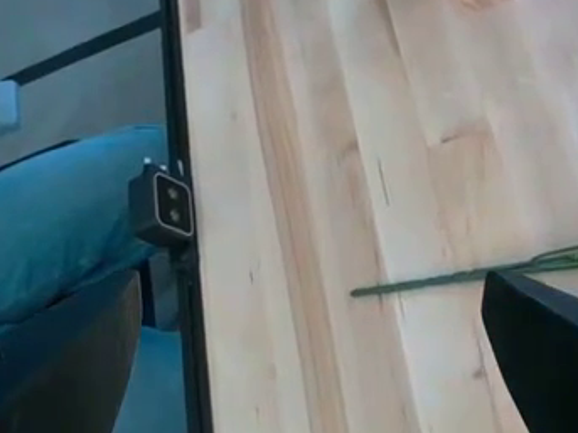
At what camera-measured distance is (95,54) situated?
6.057ft

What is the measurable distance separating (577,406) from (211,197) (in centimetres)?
37.6

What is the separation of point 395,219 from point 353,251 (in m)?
0.036

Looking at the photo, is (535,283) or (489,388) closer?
(535,283)

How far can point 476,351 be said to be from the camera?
13.17 inches

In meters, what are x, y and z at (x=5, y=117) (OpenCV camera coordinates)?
(-0.458, -0.161, 0.867)

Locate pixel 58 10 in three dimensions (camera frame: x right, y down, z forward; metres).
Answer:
(-0.865, -0.769, 2.004)

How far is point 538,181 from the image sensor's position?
1.147 feet

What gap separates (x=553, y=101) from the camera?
360mm

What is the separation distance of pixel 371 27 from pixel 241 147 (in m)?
0.139

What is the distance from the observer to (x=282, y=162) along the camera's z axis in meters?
0.426

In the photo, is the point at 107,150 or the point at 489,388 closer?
the point at 489,388

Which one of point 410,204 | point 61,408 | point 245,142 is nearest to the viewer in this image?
point 61,408

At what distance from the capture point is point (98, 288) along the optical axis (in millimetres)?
94

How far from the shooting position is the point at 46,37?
1.981 m

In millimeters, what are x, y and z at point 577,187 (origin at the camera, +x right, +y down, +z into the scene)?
(176, -18, 340)

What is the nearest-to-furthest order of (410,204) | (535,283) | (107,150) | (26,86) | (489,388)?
(535,283)
(489,388)
(410,204)
(107,150)
(26,86)

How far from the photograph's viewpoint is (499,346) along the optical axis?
103 millimetres

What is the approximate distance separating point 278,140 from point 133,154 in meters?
0.341

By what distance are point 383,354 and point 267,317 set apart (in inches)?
3.41

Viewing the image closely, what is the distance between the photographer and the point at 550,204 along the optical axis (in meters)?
0.343

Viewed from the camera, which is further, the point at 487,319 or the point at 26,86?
the point at 26,86

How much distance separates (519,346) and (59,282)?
769 millimetres
